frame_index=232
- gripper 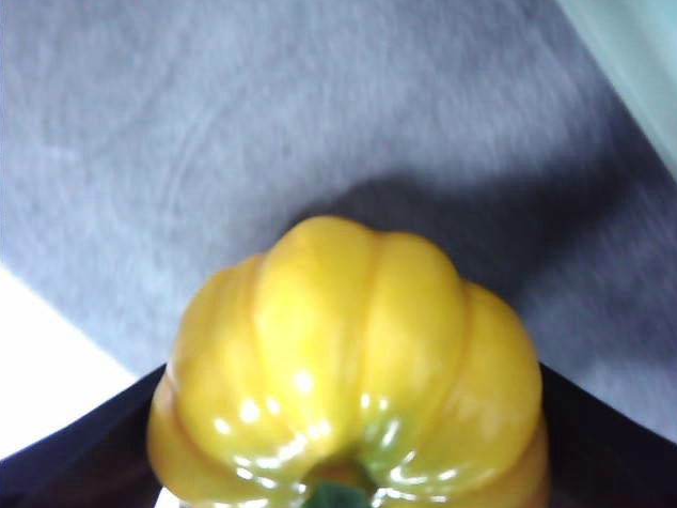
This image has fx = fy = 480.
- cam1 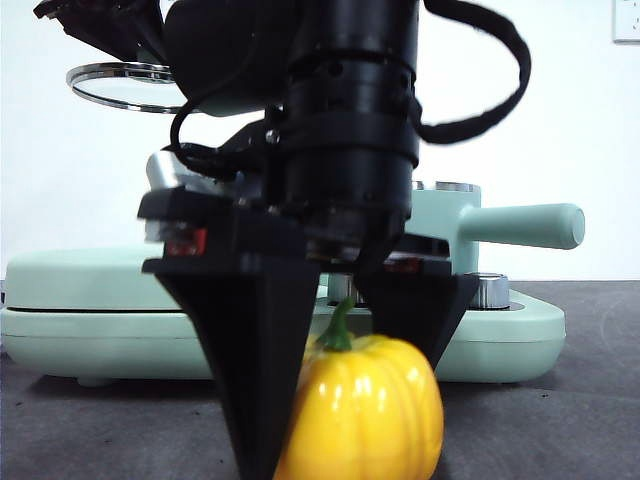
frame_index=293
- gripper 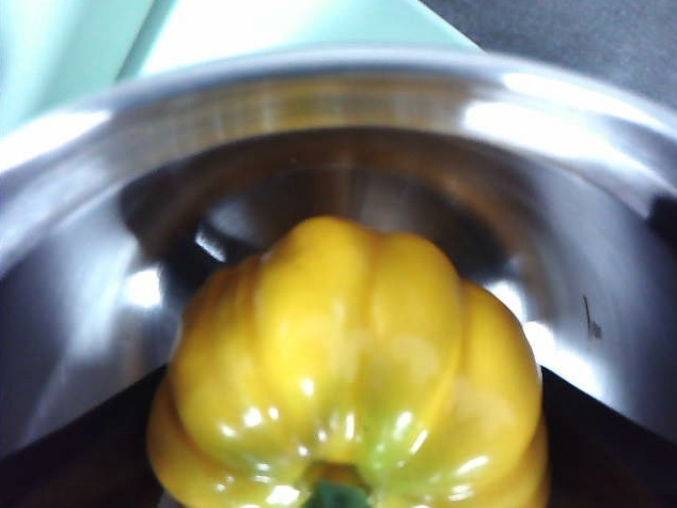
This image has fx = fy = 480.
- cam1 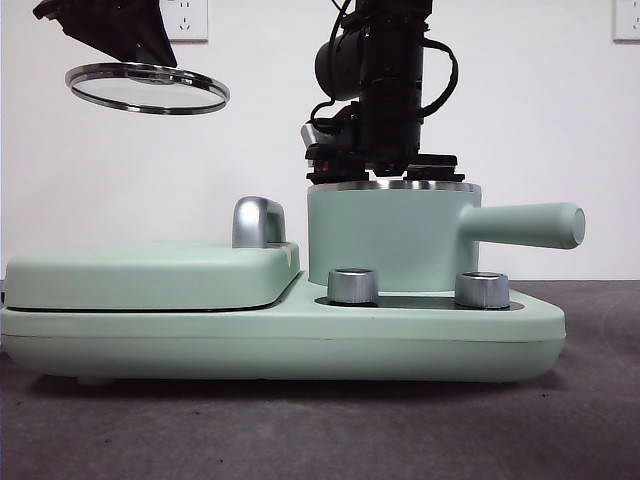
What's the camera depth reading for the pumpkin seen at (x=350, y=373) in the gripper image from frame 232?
Its depth is about 2.9 inches.
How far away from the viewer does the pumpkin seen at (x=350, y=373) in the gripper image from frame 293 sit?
2.9 inches or so.
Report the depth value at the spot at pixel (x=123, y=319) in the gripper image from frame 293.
Somewhere near 5.3 inches.
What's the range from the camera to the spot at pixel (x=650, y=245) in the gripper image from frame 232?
Looks like 4.5 inches.
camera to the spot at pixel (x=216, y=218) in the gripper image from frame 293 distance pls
Around 5.4 inches.
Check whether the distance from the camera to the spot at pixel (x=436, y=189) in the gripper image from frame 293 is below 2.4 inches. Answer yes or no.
No.
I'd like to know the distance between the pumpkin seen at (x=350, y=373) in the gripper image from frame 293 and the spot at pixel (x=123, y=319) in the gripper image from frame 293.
About 3.4 inches apart.
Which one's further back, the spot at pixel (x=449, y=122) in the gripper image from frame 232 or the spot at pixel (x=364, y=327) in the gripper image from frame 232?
Looks like the spot at pixel (x=449, y=122) in the gripper image from frame 232.
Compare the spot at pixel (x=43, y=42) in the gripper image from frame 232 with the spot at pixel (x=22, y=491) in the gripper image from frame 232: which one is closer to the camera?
The spot at pixel (x=22, y=491) in the gripper image from frame 232 is nearer the lens.
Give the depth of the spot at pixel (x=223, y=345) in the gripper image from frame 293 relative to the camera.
Estimated at 3.1 inches.
